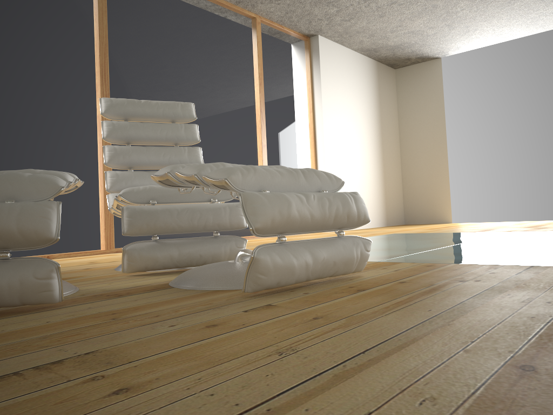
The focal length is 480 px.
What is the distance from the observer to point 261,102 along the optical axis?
522cm

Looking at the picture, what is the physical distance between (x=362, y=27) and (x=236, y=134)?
219cm

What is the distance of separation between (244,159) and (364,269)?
128 inches

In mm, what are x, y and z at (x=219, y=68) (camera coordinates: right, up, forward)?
(-571, 1244, 4797)

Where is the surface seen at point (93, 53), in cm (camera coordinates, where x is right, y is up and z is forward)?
(-143, 110, 375)

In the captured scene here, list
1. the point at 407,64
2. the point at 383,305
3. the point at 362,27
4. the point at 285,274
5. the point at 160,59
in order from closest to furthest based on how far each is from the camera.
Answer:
the point at 383,305, the point at 285,274, the point at 160,59, the point at 362,27, the point at 407,64

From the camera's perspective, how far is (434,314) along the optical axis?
40.3 inches

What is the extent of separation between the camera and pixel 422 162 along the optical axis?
7266mm

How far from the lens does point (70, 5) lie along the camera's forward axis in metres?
3.63

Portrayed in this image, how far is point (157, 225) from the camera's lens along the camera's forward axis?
204 cm

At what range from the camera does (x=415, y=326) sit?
3.05 ft

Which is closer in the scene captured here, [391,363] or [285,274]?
[391,363]

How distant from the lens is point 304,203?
1.47 metres

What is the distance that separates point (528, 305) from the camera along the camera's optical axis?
1.08m

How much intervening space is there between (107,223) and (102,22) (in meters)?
1.60

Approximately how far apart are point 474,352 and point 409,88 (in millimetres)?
7129

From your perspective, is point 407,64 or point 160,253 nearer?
point 160,253

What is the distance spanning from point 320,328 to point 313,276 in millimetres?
544

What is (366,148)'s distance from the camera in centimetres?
667

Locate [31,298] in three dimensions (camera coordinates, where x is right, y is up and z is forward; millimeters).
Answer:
(-661, -283, 1292)

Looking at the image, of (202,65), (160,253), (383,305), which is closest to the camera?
(383,305)

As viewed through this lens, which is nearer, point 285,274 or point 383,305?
point 383,305

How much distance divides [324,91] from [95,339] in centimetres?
534
